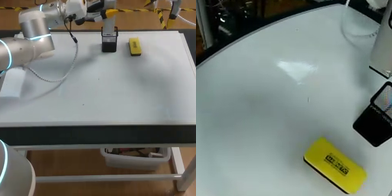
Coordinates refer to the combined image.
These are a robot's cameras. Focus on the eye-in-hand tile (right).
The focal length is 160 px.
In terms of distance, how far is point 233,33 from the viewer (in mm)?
1281

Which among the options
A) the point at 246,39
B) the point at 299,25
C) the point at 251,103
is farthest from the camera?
the point at 299,25

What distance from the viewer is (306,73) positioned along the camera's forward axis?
1.285ft

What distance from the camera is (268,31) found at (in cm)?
49.6

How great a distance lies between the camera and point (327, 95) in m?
0.357

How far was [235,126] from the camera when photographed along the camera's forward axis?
311 millimetres

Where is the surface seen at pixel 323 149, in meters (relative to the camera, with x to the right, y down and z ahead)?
(0.049, 0.087, 0.259)

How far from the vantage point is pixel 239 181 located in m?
0.250

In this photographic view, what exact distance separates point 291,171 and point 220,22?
66.02 inches

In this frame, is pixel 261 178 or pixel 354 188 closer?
pixel 354 188

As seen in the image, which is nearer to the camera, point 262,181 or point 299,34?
point 262,181

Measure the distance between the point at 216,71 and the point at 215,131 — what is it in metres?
0.172

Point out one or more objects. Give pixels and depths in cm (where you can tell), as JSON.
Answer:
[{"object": "eraser", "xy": [335, 165], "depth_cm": 24.4}, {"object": "cup", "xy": [386, 114]}]

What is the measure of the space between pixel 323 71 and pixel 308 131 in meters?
0.167

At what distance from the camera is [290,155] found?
11.00 inches

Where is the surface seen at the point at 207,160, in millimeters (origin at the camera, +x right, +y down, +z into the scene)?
(-177, 107, 270)

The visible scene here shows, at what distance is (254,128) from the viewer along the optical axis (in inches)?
12.14

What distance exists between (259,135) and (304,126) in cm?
9.1
